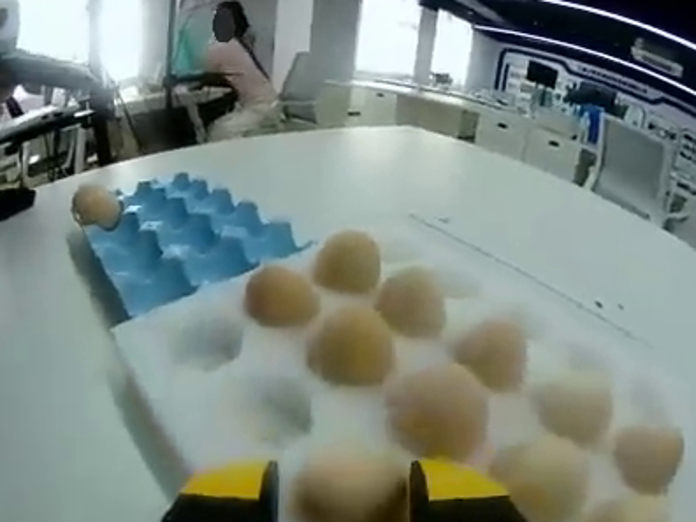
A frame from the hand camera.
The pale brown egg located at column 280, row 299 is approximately 3.9 cm in width.
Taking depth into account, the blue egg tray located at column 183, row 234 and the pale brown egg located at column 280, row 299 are 13.1 cm apart.
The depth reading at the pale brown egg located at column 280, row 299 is 19.0 cm.
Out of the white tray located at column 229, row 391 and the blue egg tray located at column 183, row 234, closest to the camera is the white tray.
